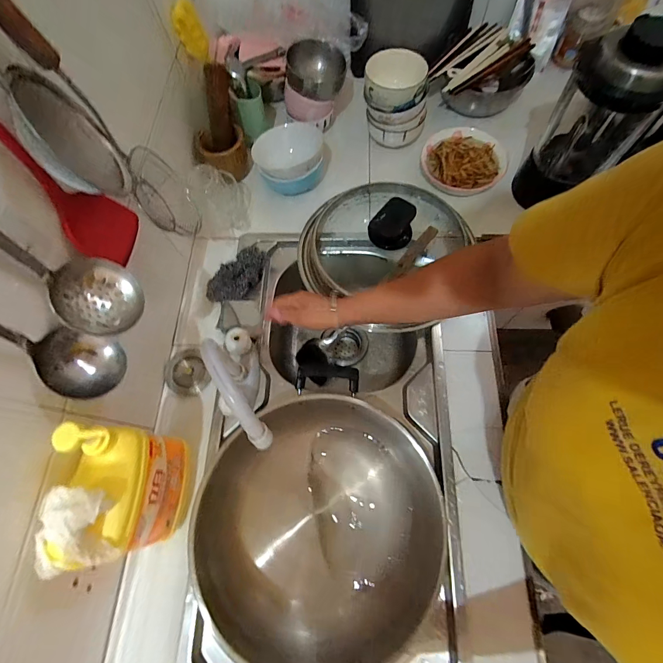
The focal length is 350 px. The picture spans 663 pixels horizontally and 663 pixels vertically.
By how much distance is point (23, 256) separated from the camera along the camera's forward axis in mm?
354

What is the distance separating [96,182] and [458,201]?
631 mm

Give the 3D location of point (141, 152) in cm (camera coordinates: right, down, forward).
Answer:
(-28.0, -26.4, 52.3)

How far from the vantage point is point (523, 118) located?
843mm

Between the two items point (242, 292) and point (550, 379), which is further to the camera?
point (242, 292)

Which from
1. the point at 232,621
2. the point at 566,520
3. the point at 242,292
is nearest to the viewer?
the point at 566,520

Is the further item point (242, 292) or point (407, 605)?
point (242, 292)

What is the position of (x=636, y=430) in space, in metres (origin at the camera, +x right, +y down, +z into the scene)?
(0.198, 0.064, 0.229)

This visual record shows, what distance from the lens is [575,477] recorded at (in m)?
0.271

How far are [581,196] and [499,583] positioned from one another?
52.1 centimetres

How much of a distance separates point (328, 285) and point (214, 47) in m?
0.700

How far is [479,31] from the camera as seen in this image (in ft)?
2.593

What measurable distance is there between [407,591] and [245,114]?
0.936 meters

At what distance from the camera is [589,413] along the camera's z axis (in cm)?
26.0

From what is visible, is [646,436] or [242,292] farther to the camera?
[242,292]

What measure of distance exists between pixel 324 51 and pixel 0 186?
0.700 metres

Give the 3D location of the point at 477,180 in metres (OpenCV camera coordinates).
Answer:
(0.296, -0.306, 0.716)

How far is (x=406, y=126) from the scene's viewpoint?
734 millimetres

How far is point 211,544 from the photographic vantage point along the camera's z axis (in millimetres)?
553

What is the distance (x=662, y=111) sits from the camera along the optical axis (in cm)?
53.1

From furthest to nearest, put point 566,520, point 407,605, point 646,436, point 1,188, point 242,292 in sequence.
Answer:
1. point 242,292
2. point 407,605
3. point 1,188
4. point 566,520
5. point 646,436

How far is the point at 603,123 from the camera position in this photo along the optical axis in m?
0.643

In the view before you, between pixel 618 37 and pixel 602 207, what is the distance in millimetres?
483
